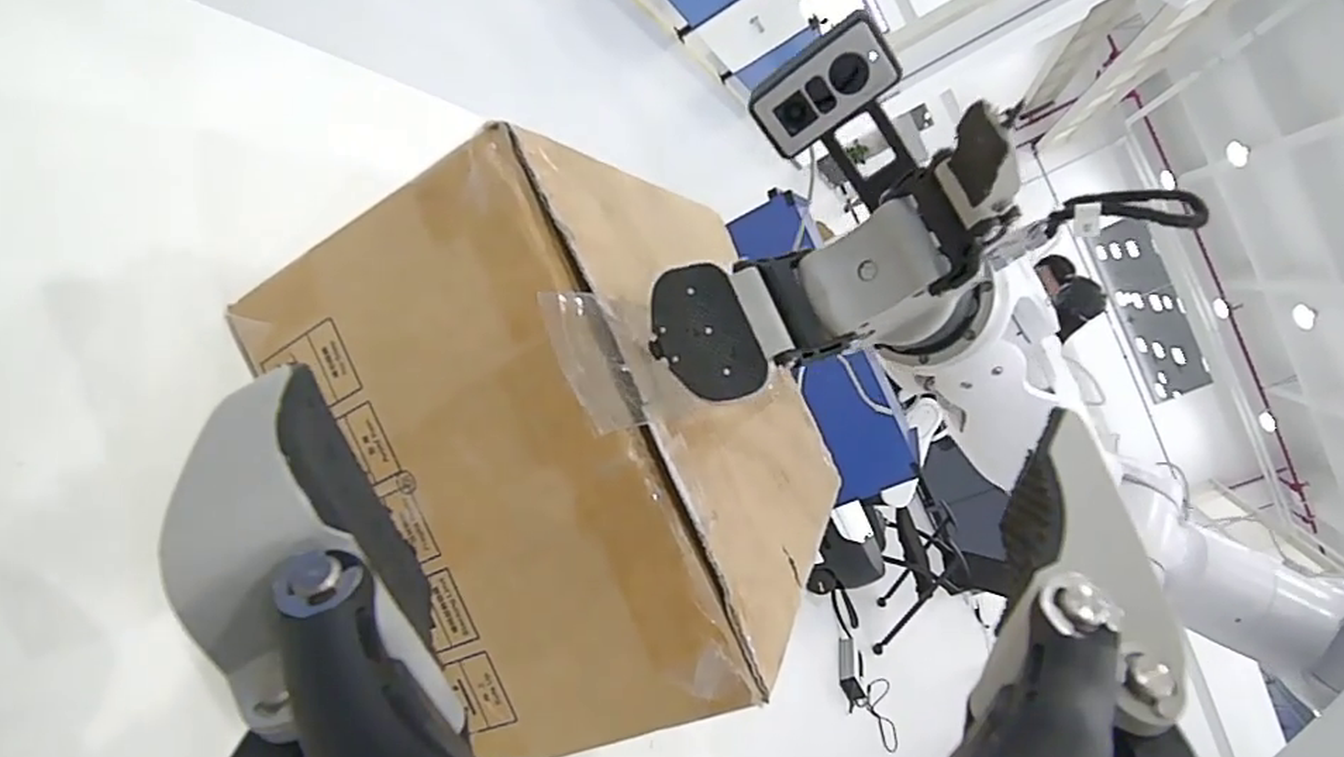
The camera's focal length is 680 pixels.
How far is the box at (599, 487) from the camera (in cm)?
25.9
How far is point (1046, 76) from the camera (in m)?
7.115
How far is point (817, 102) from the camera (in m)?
0.310
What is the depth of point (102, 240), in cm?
26.0
